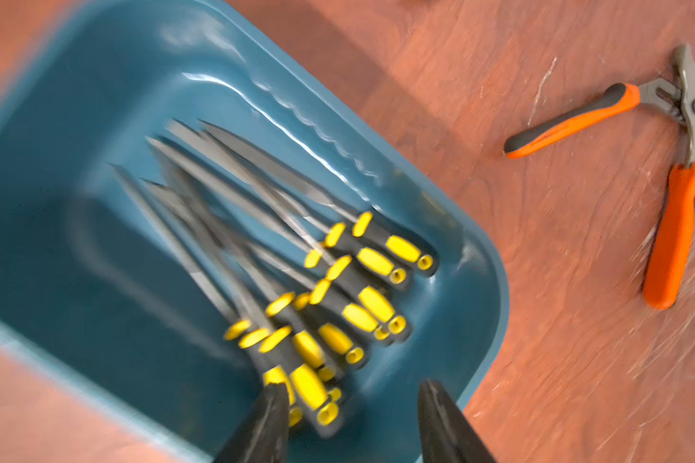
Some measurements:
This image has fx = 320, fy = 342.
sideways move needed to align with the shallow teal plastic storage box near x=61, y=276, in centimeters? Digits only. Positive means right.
-15.9
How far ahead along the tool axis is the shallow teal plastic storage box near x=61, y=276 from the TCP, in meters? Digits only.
0.074
